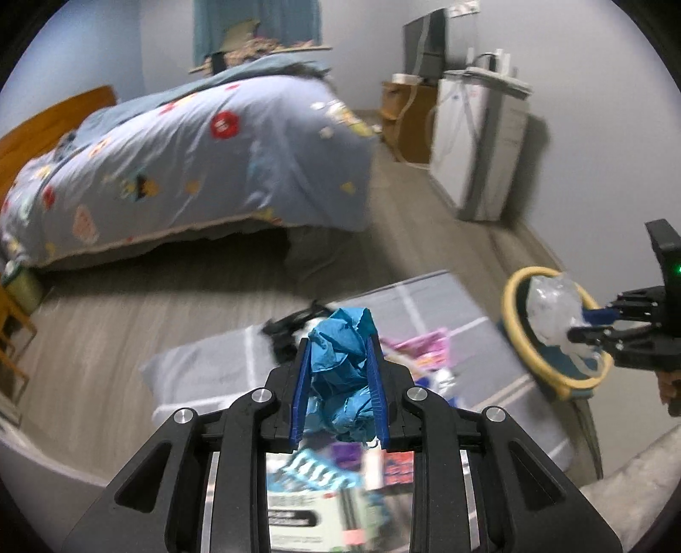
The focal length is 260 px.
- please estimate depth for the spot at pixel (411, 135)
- 131.7cm
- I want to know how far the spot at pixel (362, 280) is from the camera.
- 76.1cm
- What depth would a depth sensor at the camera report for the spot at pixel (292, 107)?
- 49.5cm
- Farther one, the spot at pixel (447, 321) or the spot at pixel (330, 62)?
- the spot at pixel (330, 62)
